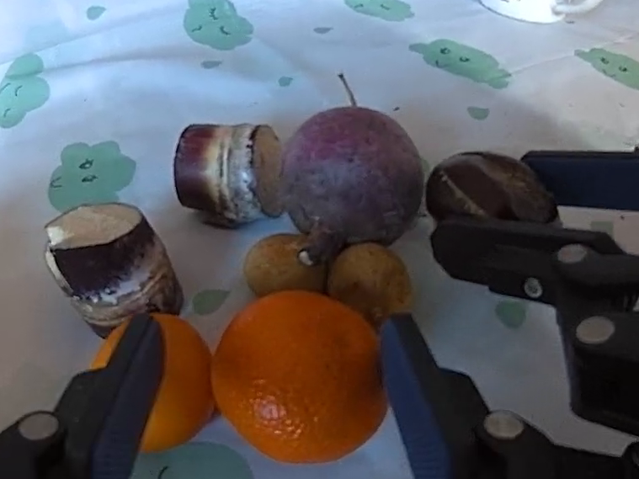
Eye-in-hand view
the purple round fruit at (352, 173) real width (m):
0.05
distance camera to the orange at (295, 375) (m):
0.11
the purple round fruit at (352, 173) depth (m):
0.16
